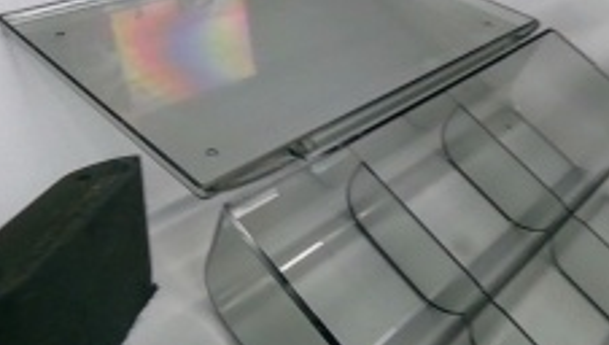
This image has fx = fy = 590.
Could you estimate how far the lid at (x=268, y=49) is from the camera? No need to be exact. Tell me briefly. Seen from the camera, the lid at (x=268, y=49) lies at a depth of 25 centimetres.
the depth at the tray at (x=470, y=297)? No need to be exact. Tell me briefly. From where the picture was taken, the tray at (x=470, y=297) is about 21 centimetres away.
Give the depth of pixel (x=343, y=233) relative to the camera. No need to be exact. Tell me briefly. Looking through the camera, pixel (x=343, y=233) is about 21 centimetres away.
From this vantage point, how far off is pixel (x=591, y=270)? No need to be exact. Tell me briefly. In this image, the depth of pixel (x=591, y=270) is roughly 23 centimetres.
